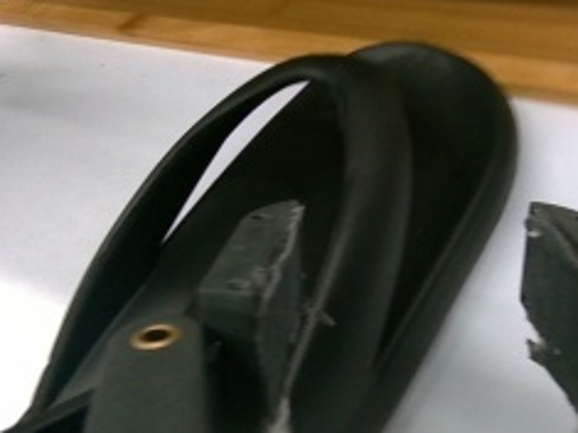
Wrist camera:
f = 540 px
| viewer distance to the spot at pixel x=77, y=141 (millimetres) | 312 |
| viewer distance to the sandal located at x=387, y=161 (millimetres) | 164 |
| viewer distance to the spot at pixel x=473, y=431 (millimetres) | 159 |
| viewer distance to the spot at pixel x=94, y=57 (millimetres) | 372 |
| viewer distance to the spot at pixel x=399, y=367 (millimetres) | 158 |
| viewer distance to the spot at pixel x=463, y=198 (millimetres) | 192 |
